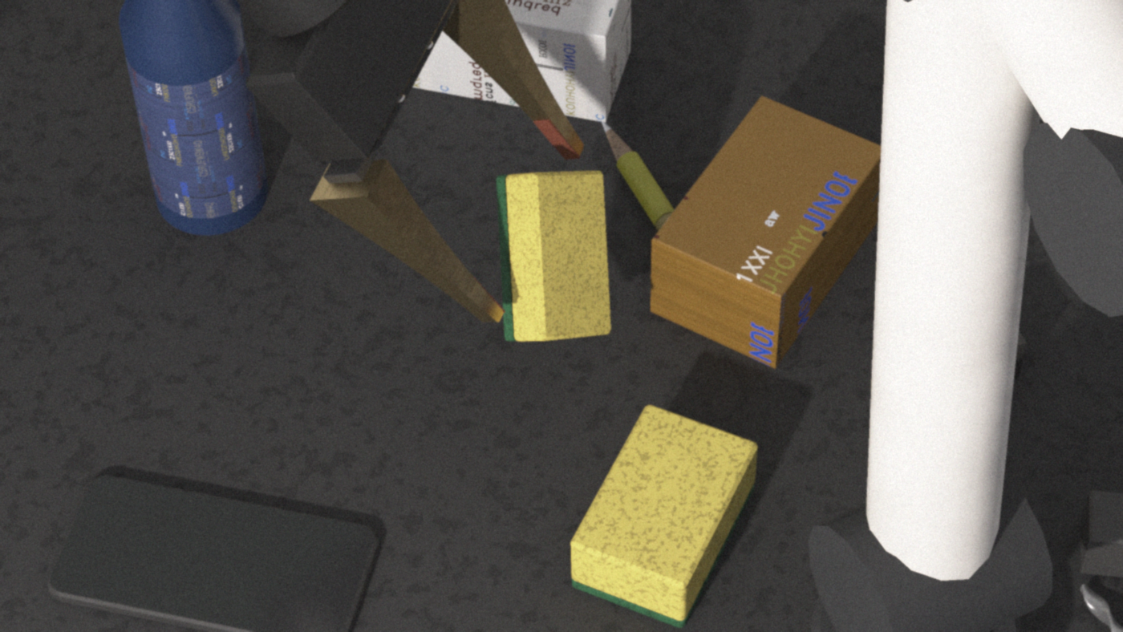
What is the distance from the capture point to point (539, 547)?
1349mm

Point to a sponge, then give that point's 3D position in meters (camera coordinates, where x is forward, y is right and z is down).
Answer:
(663, 516), at (1.312, 0.052, 0.101)

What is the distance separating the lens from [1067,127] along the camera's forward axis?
95.5cm

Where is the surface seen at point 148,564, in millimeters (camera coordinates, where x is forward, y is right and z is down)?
(1337, -212, 128)

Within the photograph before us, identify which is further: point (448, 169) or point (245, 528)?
point (448, 169)

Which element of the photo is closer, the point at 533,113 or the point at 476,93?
the point at 533,113

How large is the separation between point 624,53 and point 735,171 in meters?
0.16

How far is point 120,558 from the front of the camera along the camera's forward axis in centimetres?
133.9

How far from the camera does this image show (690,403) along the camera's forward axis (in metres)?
1.41

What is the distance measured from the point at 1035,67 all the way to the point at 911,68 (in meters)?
0.05

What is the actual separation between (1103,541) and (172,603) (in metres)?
0.47

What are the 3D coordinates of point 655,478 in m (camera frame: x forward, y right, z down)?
(1.326, 0.048, 0.083)

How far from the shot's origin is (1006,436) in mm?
1149

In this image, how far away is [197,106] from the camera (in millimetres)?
1402

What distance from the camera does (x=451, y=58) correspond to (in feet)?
5.01

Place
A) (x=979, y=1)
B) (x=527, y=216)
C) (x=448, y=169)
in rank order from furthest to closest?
(x=448, y=169) > (x=527, y=216) > (x=979, y=1)

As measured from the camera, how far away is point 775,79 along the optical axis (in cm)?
155.5

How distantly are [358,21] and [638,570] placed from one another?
305 millimetres
